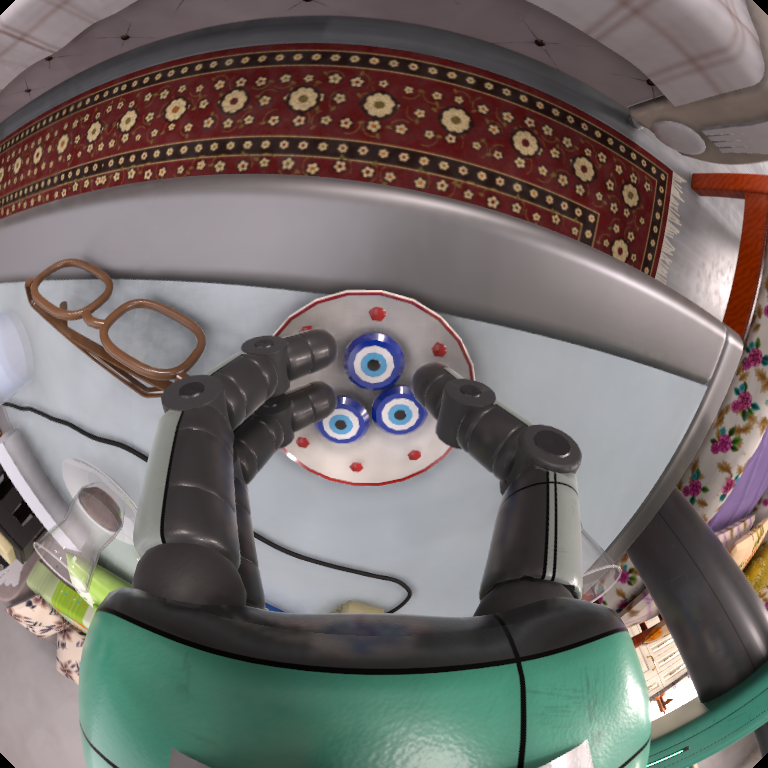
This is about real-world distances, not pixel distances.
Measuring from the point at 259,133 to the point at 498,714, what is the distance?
757 mm

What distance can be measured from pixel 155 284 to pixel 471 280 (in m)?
0.157

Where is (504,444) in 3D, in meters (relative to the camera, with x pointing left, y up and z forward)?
(-0.035, -0.018, 0.088)

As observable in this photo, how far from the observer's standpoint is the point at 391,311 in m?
0.131

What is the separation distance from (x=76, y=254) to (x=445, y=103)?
0.670 m

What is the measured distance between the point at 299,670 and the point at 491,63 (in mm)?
847

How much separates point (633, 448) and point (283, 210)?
0.269 meters

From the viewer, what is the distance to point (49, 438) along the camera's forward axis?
0.174m

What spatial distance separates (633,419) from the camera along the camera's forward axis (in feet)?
0.572

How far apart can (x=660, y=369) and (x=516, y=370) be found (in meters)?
0.120

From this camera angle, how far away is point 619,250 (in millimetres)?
588

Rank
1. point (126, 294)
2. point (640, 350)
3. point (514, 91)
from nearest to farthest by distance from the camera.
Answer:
point (126, 294) < point (640, 350) < point (514, 91)

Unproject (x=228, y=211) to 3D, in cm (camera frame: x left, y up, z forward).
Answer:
(7.0, 7.8, 11.8)

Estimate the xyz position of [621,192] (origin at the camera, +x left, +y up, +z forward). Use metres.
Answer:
(-0.570, 0.460, 0.523)

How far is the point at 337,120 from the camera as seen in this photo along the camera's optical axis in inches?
18.80

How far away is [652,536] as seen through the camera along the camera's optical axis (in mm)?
389

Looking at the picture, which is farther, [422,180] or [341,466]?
[422,180]

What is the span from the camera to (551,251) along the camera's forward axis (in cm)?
13.0

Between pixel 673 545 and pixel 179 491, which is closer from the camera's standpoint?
pixel 179 491

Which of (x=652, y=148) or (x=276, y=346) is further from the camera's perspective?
(x=652, y=148)

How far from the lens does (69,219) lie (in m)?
0.106

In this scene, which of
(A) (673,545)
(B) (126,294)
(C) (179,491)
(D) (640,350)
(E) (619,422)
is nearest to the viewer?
(C) (179,491)

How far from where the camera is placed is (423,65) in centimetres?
42.0
